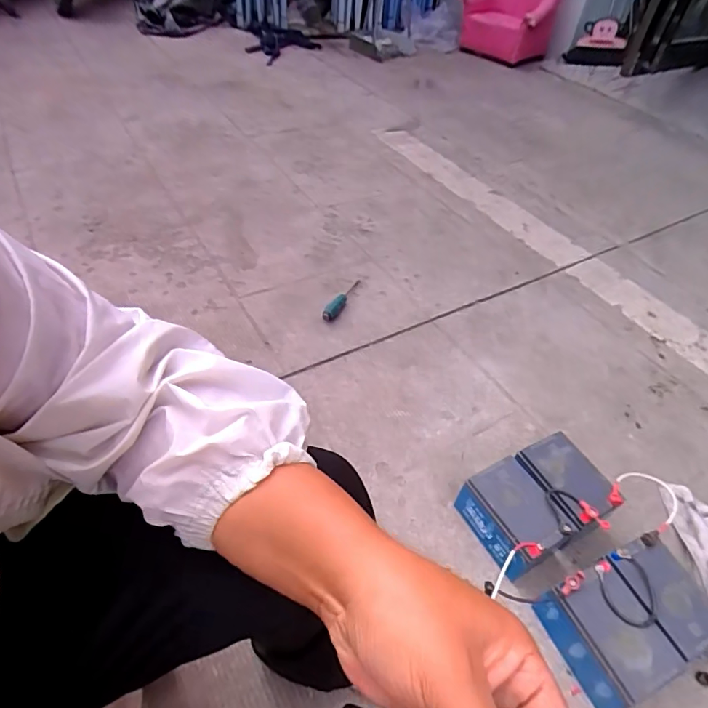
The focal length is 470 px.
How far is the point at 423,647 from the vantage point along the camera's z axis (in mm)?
198

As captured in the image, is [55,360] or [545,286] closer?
[55,360]

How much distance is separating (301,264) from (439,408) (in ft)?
1.783

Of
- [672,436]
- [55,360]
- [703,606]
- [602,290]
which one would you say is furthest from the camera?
[602,290]

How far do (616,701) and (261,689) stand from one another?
0.458 meters

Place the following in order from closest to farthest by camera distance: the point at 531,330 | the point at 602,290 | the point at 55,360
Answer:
the point at 55,360
the point at 531,330
the point at 602,290

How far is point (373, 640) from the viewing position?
0.684ft

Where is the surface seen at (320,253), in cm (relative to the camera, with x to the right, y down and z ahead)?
(-9.3, -27.6, 130.2)

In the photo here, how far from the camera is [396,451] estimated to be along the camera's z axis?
89.5cm

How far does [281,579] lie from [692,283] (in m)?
1.544

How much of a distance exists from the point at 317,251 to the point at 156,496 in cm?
109.9

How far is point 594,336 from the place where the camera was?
1143 millimetres

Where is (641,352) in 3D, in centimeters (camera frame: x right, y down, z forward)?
(68.5, -0.4, 113.1)

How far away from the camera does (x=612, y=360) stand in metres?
1.098

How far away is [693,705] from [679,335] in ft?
2.707

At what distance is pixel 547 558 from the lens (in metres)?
0.784

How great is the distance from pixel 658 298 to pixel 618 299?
0.121 meters

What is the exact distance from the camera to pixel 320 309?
1107mm

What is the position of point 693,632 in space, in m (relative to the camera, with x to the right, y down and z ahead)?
(0.454, 0.371, 0.634)

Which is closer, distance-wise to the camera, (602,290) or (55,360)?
(55,360)

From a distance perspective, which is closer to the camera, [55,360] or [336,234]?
[55,360]

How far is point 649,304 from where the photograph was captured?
1258mm

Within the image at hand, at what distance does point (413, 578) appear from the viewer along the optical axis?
0.215 meters
